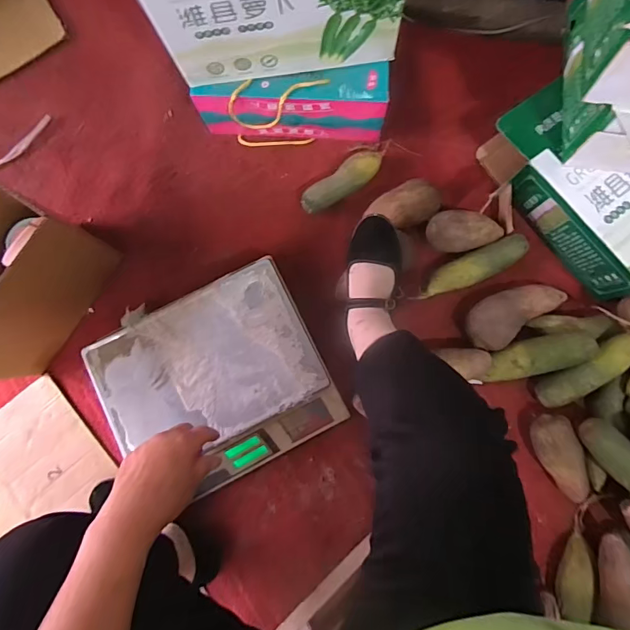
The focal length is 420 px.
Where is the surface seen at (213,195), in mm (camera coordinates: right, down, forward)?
(-200, -240, 822)

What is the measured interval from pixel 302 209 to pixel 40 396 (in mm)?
581

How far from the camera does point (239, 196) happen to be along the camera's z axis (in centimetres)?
81.9

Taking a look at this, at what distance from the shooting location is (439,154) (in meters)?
0.78

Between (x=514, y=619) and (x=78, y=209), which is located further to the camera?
(x=78, y=209)

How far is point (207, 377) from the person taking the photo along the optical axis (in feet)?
2.29

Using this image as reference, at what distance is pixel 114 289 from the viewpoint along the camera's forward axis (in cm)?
82.9

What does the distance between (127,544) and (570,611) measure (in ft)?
2.27

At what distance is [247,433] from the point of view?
2.281 feet

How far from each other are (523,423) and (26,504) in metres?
0.87

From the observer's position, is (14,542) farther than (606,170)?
No

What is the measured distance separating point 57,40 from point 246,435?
0.91 m

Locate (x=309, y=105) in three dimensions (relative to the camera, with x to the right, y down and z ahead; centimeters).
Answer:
(-1.0, -36.7, 69.9)

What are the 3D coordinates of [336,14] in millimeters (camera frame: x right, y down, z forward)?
(30, -433, 561)

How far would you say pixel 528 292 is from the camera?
0.73 metres

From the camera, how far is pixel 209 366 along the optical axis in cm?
69.6

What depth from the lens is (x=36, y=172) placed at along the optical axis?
835 mm

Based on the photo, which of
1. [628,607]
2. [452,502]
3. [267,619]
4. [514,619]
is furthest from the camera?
[267,619]

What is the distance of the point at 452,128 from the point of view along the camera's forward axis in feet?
2.62

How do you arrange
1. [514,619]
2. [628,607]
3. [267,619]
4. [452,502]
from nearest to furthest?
[514,619], [452,502], [628,607], [267,619]

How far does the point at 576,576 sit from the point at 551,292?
44.8cm

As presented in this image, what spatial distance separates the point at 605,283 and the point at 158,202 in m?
0.83

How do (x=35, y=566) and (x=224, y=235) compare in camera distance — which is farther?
(x=224, y=235)
